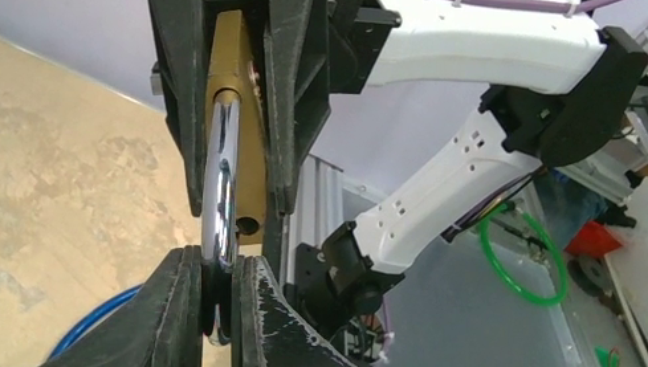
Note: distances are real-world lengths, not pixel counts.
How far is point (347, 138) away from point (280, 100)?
2.411ft

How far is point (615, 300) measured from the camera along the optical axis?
287.4 cm

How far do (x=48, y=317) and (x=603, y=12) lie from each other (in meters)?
0.739

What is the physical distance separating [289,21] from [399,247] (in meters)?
0.436

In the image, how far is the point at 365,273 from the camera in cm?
62.4

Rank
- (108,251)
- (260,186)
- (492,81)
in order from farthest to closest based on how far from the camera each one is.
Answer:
(108,251), (492,81), (260,186)

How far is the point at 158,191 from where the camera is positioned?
71.5 centimetres

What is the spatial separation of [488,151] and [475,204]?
66 mm

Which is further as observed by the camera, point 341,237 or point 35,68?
point 35,68

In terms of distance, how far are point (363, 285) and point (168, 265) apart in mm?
530

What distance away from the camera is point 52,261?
0.570 m

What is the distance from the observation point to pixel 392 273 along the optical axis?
63.4cm

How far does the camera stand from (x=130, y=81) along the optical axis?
2.727ft

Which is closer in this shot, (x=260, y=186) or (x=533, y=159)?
(x=260, y=186)

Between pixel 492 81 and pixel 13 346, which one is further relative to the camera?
pixel 13 346

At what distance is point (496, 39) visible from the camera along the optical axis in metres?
0.397

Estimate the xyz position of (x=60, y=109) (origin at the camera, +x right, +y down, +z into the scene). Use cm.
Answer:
(-34.4, -9.7, 70.6)

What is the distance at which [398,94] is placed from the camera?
865mm

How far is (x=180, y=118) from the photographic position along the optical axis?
0.621ft

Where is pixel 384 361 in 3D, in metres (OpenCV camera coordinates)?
(0.074, 0.225, 0.746)

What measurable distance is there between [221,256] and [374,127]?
2.584 feet

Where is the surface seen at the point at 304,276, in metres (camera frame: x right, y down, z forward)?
(-0.028, 0.120, 0.751)

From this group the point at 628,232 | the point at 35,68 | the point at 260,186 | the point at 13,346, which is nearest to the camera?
the point at 260,186
